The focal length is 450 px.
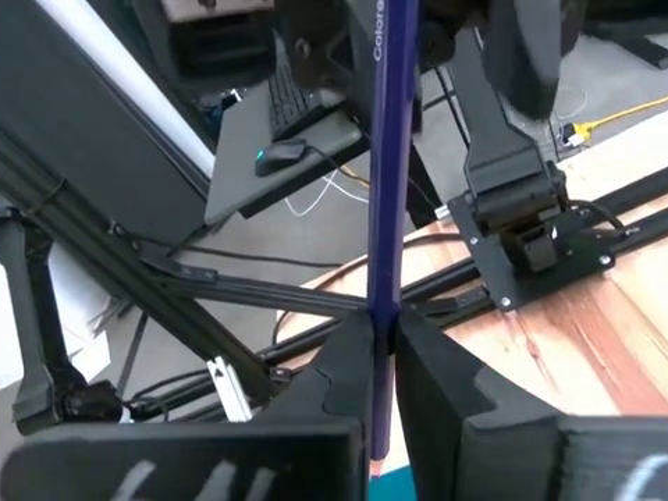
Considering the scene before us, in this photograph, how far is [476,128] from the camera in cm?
42.3

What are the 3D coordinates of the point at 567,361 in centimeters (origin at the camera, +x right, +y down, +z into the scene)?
(22.3, 10.6, 42.4)

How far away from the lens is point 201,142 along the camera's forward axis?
330.3 cm

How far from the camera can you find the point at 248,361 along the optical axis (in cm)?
53.9

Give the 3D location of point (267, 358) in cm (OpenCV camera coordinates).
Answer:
(-8.8, 14.4, 60.4)

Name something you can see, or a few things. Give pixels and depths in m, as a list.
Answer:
- dark purple pencil (387, 166): 0.093 m

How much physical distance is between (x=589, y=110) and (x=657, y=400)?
2.046 metres

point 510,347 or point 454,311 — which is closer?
point 510,347

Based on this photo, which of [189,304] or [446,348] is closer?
[446,348]

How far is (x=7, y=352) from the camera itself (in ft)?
9.421

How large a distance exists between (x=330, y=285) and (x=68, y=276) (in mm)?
2707

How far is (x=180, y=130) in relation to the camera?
122.33 inches

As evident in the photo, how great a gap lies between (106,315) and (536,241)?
3.065 meters

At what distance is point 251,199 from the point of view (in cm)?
89.3

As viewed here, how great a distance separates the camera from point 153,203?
2840 mm

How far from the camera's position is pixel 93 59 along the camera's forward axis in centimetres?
270.8

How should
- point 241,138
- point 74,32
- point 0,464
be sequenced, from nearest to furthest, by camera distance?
point 241,138, point 0,464, point 74,32
